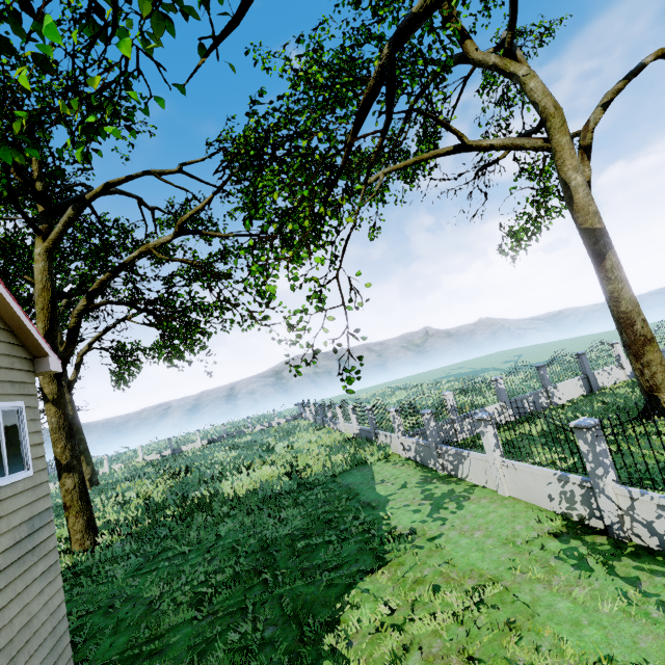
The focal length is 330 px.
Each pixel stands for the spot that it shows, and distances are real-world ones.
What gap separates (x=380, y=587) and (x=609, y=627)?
3.85 metres

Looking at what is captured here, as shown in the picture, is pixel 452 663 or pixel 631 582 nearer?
pixel 452 663

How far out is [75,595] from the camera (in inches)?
397

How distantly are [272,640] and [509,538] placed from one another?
5.41 meters

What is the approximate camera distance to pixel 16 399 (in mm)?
6262

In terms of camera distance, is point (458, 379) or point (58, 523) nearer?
point (58, 523)

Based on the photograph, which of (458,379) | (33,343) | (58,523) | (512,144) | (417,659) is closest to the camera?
(417,659)

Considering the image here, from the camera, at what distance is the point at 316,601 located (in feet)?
23.2

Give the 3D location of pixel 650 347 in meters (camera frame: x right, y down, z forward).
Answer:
(12.43, 0.59, 12.98)

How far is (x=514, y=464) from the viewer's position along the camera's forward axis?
30.4ft

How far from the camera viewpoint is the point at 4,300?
20.1 ft

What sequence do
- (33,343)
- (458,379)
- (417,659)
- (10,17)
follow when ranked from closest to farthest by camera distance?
1. (10,17)
2. (417,659)
3. (33,343)
4. (458,379)

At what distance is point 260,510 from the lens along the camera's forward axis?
13.4 metres

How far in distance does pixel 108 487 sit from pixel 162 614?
2458 centimetres

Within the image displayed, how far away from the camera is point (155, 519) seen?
1486 centimetres

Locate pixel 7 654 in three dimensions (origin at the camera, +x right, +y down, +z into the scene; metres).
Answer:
(-4.79, 4.74, 4.90)

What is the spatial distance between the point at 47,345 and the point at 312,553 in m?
8.25

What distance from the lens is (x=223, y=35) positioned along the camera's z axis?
10.1 ft

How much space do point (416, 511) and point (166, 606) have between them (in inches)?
272

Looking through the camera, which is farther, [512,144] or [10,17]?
[512,144]

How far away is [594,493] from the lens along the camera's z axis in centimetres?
724

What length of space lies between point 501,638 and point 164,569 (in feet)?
32.0

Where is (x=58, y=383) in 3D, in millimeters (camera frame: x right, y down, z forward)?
(-11322, 2127, 13750)
